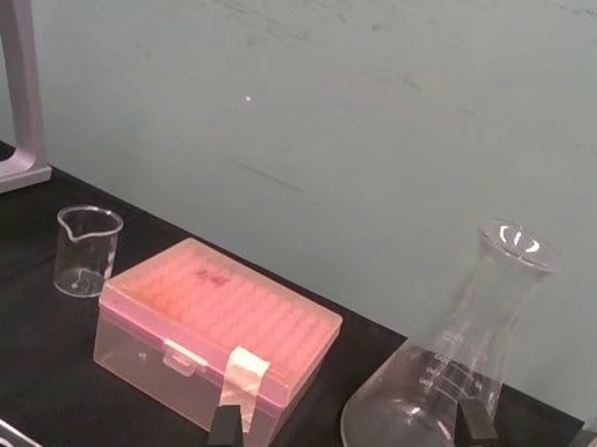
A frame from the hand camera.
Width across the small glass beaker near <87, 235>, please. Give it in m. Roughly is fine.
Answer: 0.03 metres
